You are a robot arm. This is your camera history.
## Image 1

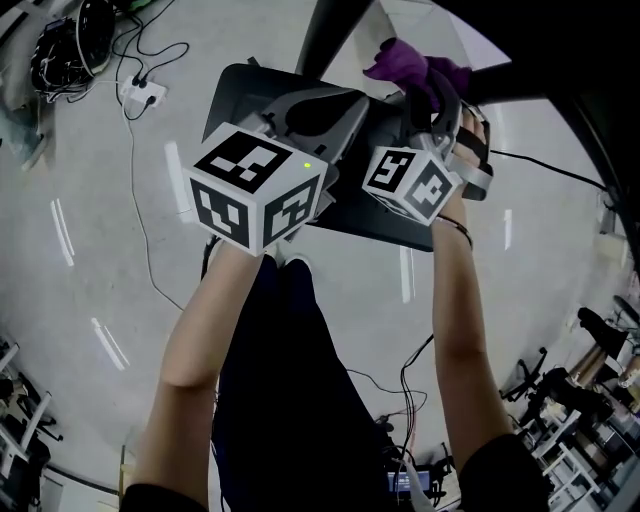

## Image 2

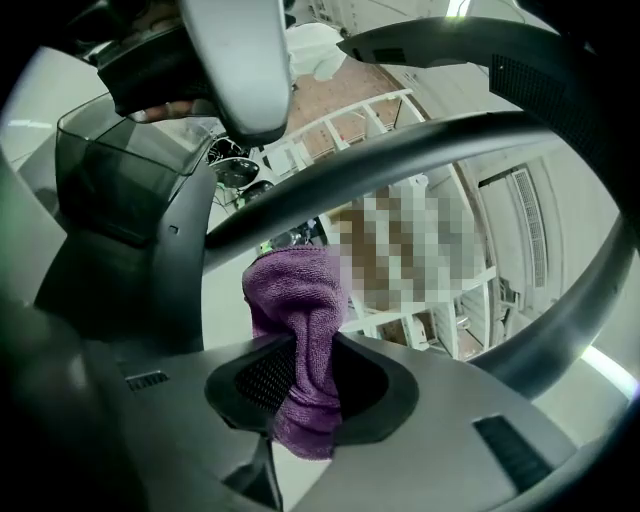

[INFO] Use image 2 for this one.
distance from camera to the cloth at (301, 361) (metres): 0.09
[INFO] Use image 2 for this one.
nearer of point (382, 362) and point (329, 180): point (382, 362)
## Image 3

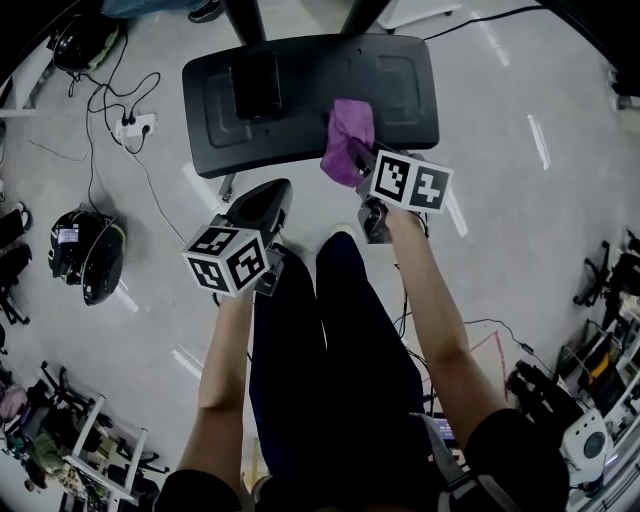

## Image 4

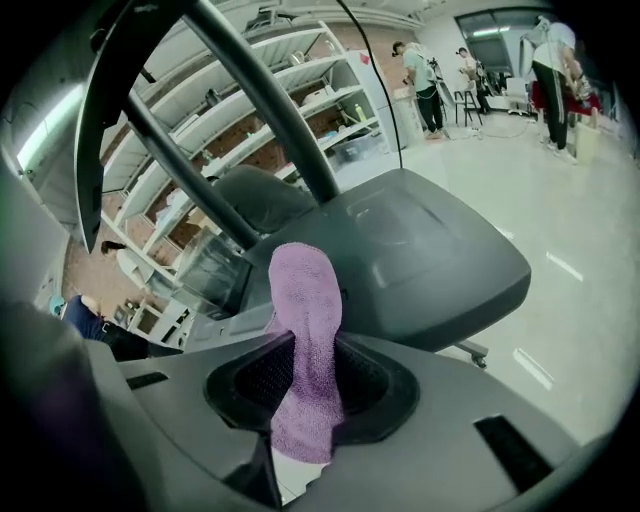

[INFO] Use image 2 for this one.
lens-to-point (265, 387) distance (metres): 0.07
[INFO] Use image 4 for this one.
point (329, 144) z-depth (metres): 1.36
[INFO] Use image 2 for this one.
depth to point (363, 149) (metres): 0.12
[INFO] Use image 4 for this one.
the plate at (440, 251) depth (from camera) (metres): 0.10
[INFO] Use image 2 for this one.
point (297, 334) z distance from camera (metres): 0.10
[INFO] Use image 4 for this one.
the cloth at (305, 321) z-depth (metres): 0.10
